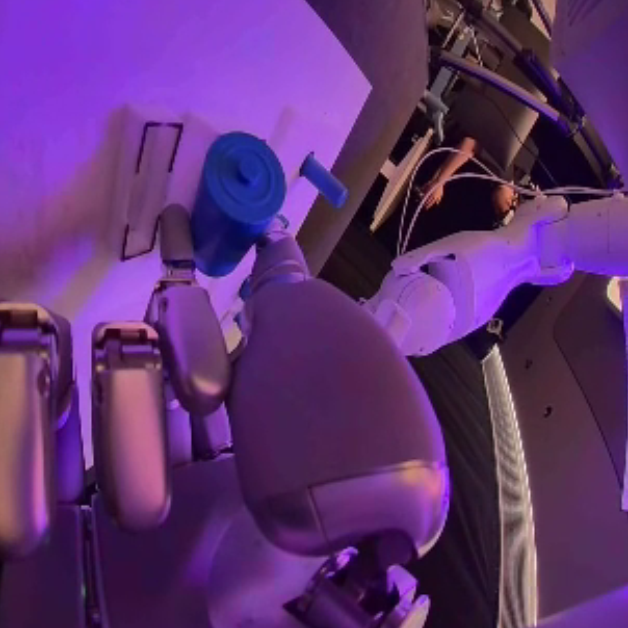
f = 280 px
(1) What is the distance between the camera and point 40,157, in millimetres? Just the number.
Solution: 54
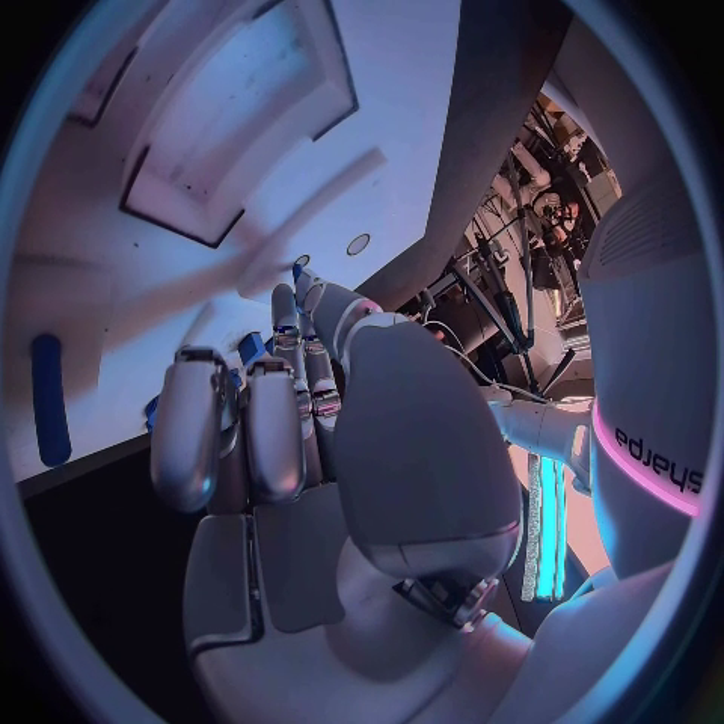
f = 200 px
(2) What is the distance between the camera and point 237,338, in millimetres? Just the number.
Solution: 161
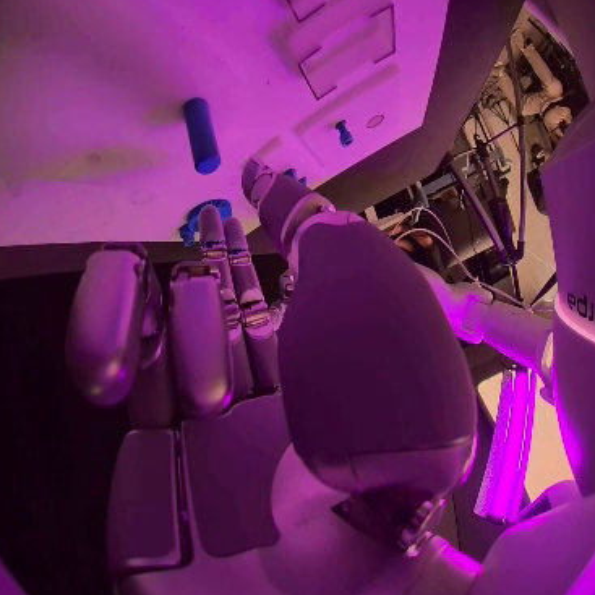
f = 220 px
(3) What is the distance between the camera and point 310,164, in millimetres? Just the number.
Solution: 255
